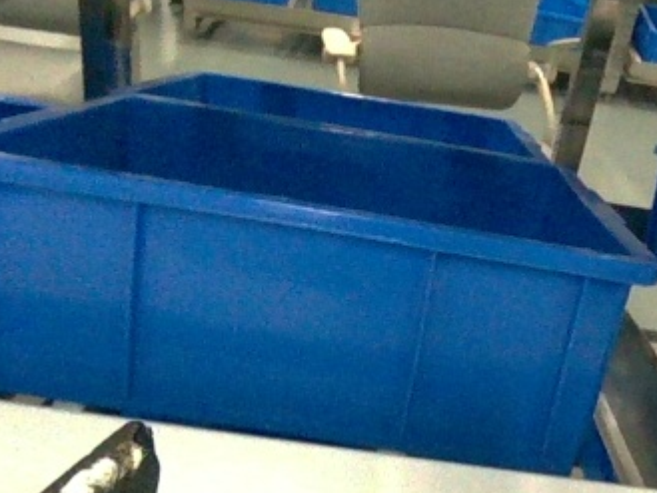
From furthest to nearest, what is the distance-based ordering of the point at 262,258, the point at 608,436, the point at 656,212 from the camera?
1. the point at 656,212
2. the point at 608,436
3. the point at 262,258

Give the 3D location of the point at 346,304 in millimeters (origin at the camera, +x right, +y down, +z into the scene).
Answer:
(12, 37, 518)

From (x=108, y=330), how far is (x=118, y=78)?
0.67 m

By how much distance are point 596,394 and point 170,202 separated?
0.995ft

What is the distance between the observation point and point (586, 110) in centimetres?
104.4

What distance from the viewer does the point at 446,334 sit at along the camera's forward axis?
1.701ft

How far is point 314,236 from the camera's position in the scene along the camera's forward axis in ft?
1.66

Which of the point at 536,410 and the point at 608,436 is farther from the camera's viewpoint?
the point at 608,436

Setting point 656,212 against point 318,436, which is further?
point 656,212

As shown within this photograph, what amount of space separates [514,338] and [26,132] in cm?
38.6

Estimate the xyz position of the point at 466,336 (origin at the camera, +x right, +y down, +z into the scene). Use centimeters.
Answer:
(9.0, 5.8, 51.7)

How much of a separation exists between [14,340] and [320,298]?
0.20m

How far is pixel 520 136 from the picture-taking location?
0.99m

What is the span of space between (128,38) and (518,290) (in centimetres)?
78.6

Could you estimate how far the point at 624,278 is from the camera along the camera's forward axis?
0.48 metres

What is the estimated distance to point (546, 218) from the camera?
0.77 metres

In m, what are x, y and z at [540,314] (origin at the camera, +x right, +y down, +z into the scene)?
(0.136, 0.044, 0.506)

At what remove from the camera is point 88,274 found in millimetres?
532

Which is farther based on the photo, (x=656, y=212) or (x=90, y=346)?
(x=656, y=212)

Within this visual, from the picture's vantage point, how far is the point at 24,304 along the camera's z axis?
1.791ft

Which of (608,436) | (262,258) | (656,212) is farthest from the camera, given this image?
(656,212)

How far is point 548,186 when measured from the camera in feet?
2.59

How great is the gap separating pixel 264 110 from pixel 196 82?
99 millimetres
